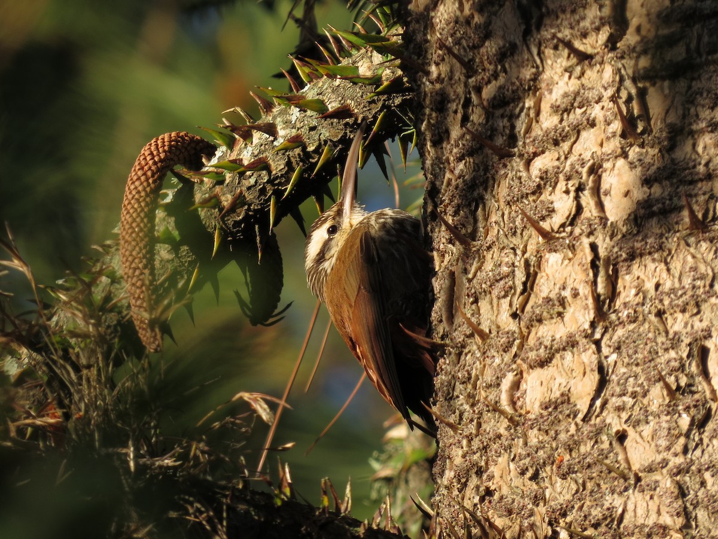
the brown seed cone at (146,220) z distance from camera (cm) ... 41
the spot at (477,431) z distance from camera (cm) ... 34
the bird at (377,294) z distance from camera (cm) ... 46
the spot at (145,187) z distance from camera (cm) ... 41
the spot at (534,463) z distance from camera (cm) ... 32
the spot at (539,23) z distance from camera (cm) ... 33
